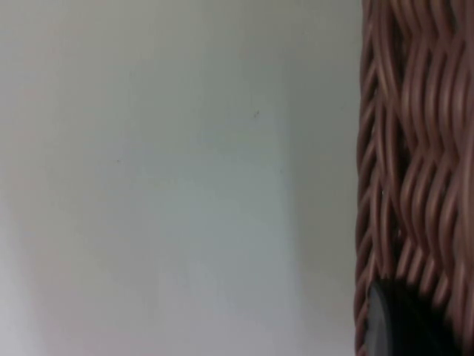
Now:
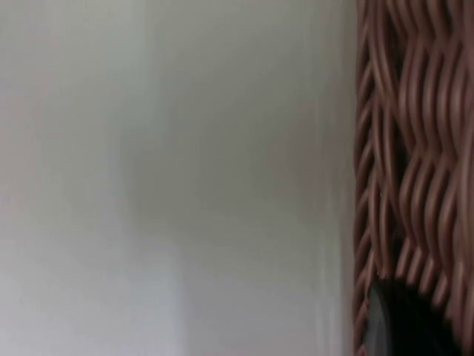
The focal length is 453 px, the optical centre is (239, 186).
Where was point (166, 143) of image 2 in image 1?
out of view
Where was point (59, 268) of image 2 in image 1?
out of view
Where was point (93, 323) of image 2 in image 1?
out of view
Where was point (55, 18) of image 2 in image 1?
out of view
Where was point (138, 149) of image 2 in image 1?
out of view
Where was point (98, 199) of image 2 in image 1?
out of view
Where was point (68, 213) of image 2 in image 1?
out of view
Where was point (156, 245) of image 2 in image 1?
out of view
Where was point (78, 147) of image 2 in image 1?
out of view
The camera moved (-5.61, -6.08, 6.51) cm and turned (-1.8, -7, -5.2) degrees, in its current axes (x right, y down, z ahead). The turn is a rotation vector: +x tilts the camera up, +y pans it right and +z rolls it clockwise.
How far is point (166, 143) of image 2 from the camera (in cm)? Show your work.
In image 1: out of view, so can't triangulate
Depth: about 13.5 cm
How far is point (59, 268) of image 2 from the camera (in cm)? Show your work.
In image 1: out of view, so can't triangulate
Depth: about 13.0 cm
